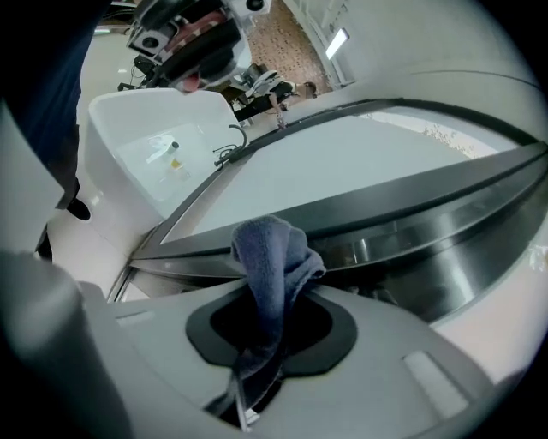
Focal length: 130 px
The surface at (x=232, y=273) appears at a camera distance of eighteen centimetres.
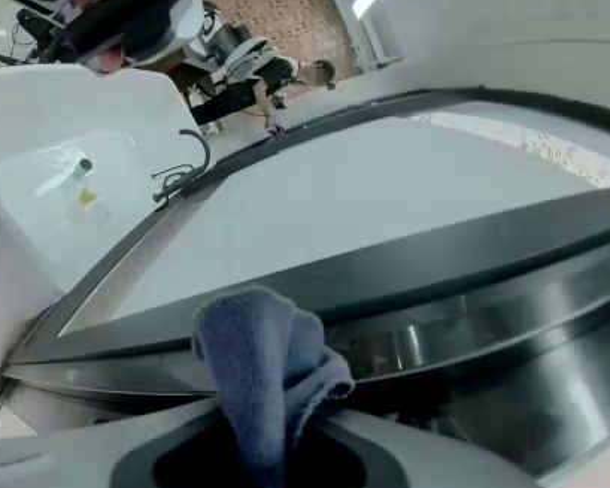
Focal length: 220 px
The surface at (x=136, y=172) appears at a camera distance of one hundred eight centimetres.
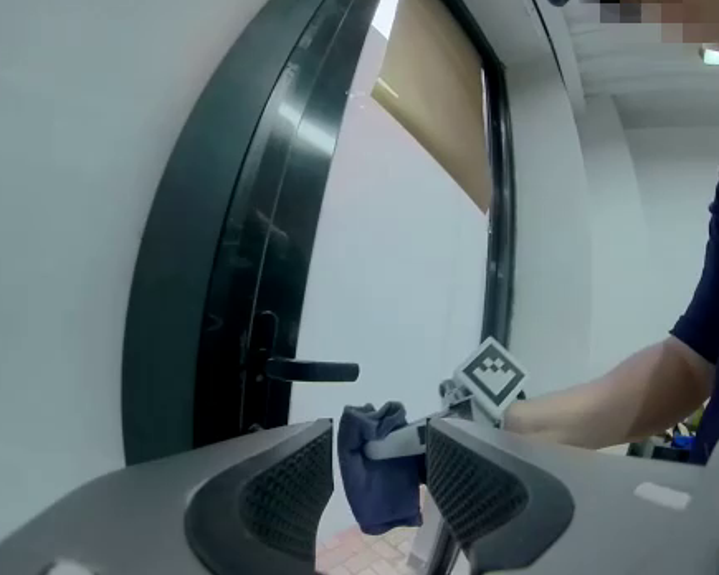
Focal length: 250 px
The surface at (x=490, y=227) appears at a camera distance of eighty-four centimetres.
